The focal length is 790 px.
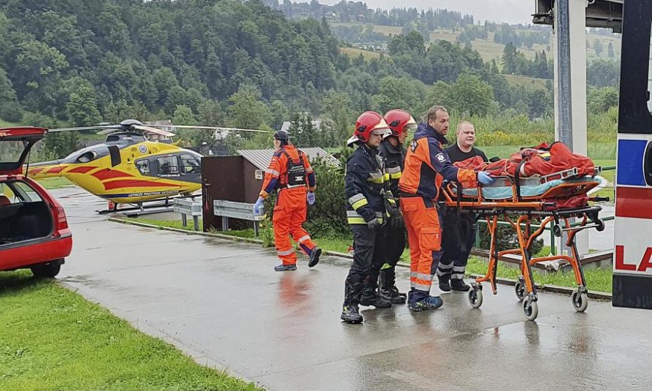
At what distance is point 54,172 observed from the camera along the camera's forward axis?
80.5 ft

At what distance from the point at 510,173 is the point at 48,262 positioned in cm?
665

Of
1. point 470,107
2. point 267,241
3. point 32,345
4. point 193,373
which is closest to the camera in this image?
point 193,373

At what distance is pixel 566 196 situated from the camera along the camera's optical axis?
7.11m

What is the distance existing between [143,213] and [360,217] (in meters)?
17.0

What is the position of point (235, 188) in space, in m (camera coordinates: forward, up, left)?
(16.32, 0.15, 1.84)

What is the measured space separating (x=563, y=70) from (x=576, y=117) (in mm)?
1089

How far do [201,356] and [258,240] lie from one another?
25.5 feet

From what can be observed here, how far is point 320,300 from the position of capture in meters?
8.99

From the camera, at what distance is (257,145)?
57.7 meters

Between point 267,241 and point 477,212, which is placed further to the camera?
point 267,241

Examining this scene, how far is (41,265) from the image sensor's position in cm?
1120

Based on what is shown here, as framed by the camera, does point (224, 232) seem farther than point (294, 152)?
Yes

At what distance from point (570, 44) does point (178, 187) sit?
17.0m

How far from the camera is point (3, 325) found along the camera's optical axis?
27.2 ft

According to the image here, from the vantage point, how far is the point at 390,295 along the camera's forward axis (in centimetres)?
857

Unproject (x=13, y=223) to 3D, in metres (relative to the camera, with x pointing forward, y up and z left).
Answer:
(11.43, -0.39, 4.41)

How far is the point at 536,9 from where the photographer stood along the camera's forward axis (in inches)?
460

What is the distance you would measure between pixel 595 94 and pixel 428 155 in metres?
11.1

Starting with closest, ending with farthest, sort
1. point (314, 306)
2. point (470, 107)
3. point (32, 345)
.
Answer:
point (32, 345)
point (314, 306)
point (470, 107)

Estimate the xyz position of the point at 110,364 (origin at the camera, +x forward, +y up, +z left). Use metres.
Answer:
(6.37, -1.34, 1.71)

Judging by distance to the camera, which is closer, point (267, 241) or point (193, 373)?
point (193, 373)

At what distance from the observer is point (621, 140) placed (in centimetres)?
494
